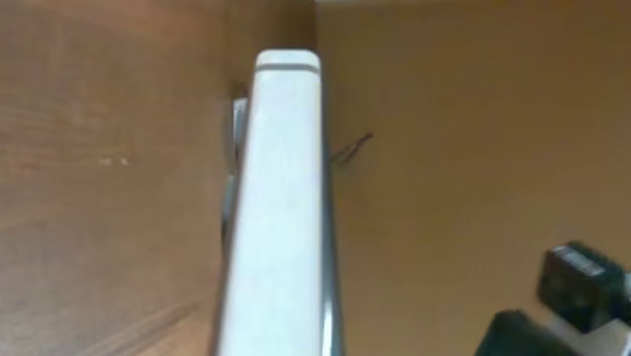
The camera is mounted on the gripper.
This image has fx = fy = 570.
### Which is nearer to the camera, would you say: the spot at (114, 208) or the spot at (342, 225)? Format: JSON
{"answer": "spot at (114, 208)"}

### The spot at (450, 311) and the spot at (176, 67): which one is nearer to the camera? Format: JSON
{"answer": "spot at (176, 67)"}

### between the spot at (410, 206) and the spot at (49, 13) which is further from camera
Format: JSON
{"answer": "spot at (410, 206)"}

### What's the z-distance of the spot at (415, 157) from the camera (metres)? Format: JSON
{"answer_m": 1.017}

